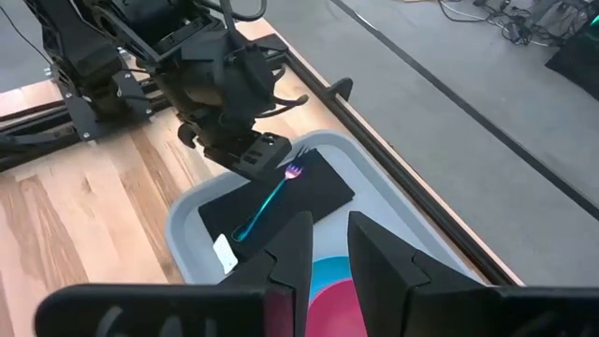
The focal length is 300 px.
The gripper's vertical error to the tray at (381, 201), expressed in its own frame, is 18.1 centimetres down.
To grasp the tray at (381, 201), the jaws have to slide right.
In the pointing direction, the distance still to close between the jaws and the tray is 38.1 centimetres.
